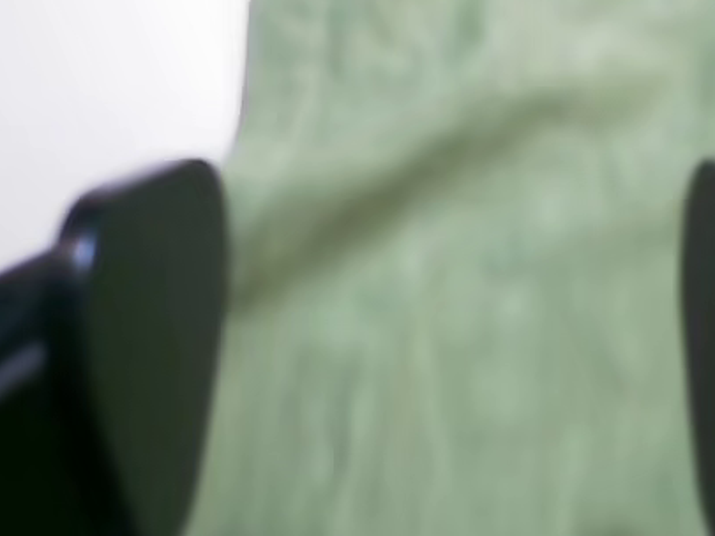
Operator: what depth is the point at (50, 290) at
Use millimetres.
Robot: 83 mm
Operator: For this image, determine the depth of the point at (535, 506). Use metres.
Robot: 0.167 m
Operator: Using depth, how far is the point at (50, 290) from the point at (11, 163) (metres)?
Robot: 0.130 m
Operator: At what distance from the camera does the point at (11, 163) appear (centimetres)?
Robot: 20.3 cm
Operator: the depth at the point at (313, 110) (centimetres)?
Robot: 19.4 cm
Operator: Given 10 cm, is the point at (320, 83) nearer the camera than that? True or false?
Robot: false
